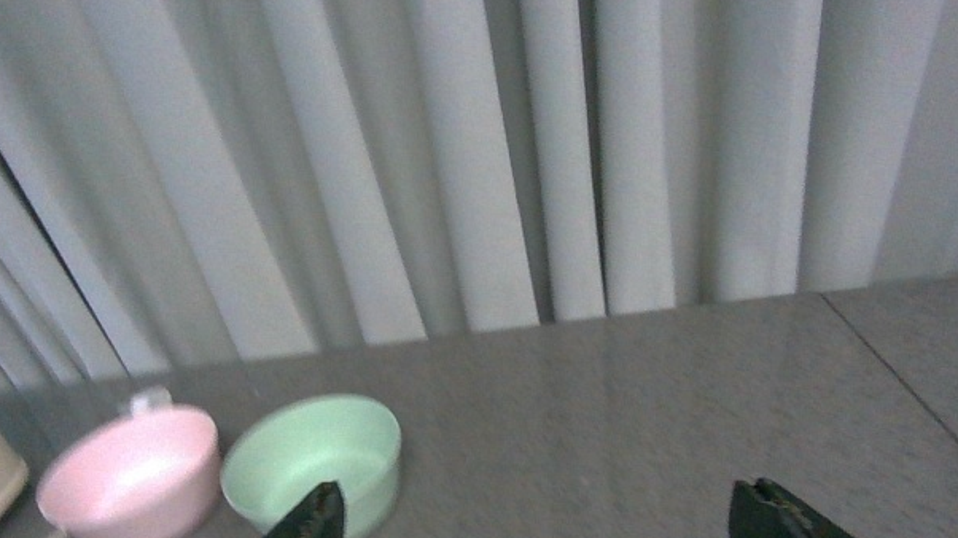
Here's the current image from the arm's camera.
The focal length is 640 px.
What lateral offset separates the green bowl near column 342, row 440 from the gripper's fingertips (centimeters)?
Left 10.0 centimeters
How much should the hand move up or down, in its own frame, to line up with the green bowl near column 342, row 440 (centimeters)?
Down 22.3 centimeters
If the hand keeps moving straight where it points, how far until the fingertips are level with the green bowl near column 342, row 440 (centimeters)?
30.0 centimeters
